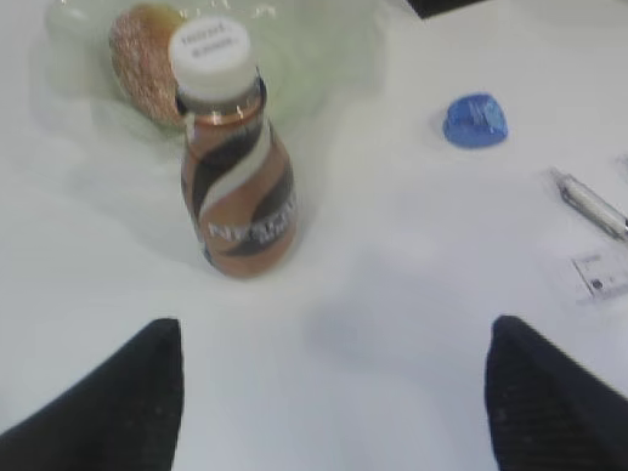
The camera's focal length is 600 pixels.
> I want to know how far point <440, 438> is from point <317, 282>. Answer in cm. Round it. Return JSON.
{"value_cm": 11}
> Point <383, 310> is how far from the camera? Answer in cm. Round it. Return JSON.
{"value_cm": 34}
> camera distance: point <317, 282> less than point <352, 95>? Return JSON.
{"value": true}
